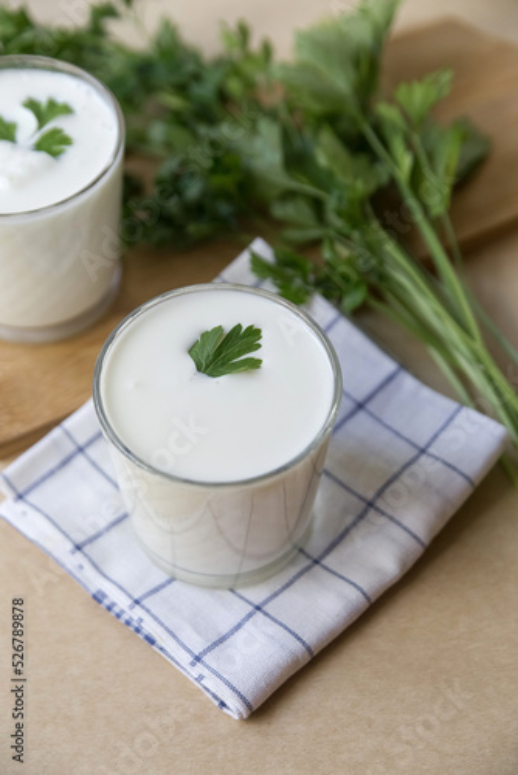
Depth of the clear drinking glass at [221, 507] from the viewer? Tell me briefly.
Looks like 519 mm.
Depth of the glass rim at [227, 481] from the viewer? Tell me briefly.
Looks like 509 mm.
Depth of the parsley leaf garnish at [227, 351] from the viewer? Tell me briefly.
Looks like 531 mm.
Depth of the glass base at [231, 577] from the viewer? Tell me briefly.
Looks like 566 mm.
Depth of point [93, 637] from the viewer? Tell me briefly.
Looks like 563 mm.
